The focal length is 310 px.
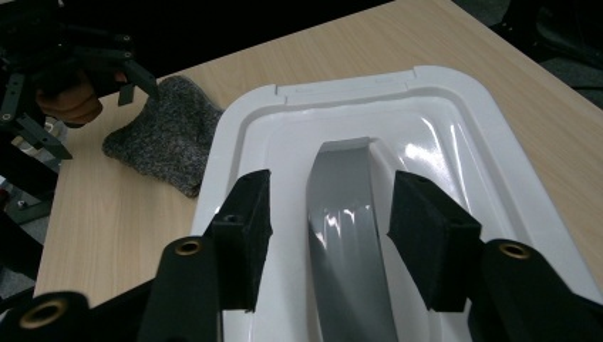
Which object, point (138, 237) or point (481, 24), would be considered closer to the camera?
point (138, 237)

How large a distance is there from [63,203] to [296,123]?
1.048 ft

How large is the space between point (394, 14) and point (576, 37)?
1317 mm

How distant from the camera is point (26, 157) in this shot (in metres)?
1.18

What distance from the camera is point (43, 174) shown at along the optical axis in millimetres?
1228

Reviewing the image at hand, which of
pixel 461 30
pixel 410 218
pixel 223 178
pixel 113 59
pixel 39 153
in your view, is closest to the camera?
pixel 410 218

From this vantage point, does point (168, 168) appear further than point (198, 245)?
Yes

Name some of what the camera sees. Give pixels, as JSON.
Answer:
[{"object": "white lid", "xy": [455, 134]}]

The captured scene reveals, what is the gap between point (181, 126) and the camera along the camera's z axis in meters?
0.35

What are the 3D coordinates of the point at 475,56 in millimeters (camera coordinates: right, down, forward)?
(225, -148, 397)

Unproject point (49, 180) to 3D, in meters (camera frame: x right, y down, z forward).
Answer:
(-1.028, 0.038, 1.248)

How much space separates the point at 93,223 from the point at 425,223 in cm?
37.0

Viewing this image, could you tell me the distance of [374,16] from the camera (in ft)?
1.59

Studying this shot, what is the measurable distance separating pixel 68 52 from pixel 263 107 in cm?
20.6

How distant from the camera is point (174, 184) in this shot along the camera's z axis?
13.19 inches

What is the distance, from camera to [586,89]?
118.7cm

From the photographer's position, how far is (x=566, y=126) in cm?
31.5

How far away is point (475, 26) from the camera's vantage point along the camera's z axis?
0.43m
